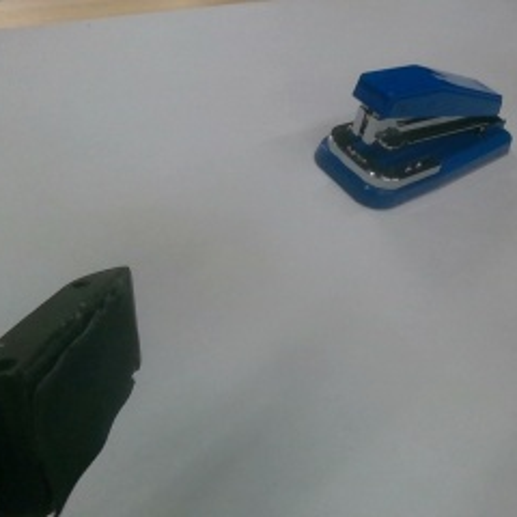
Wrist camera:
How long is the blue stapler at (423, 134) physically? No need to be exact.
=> approx. 0.11 m
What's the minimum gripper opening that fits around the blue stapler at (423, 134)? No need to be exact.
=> approx. 0.07 m
